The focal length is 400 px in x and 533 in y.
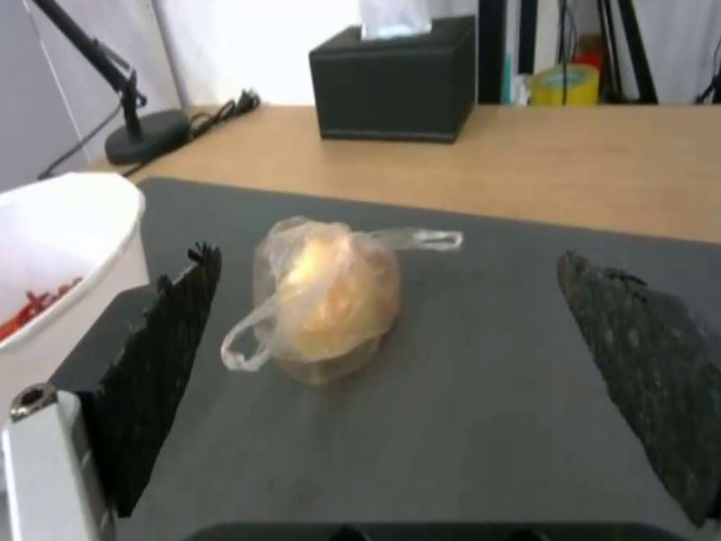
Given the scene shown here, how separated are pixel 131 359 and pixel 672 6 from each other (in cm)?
287.0

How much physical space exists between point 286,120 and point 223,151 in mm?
116

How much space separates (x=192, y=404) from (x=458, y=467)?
0.631ft

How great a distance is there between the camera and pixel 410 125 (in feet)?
1.767

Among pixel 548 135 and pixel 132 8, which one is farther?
pixel 132 8

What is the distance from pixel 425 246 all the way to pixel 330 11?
42.5 centimetres

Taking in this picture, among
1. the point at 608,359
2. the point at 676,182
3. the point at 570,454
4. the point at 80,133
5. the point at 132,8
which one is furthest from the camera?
the point at 80,133

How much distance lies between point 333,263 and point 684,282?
0.256 meters

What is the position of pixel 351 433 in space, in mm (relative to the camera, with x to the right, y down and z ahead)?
(-6, 79, 260)

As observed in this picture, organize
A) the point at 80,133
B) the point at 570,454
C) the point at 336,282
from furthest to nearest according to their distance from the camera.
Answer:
1. the point at 80,133
2. the point at 336,282
3. the point at 570,454

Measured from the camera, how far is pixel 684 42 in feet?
7.094

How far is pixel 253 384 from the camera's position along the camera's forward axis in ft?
0.985

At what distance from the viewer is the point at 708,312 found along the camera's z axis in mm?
272

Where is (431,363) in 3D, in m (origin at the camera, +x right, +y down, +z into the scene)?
(0.050, 0.049, 0.286)

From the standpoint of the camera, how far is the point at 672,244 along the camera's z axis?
32.2 cm

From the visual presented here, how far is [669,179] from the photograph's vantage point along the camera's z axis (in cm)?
38.6

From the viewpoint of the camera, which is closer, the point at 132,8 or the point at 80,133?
the point at 132,8

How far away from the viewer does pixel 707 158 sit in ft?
1.309

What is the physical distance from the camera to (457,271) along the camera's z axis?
0.345m

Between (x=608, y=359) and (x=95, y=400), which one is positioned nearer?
(x=95, y=400)

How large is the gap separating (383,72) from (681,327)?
48.6 centimetres

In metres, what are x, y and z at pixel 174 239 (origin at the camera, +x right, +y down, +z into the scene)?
(-0.216, -0.027, 0.459)

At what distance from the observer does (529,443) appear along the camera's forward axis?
0.235 meters
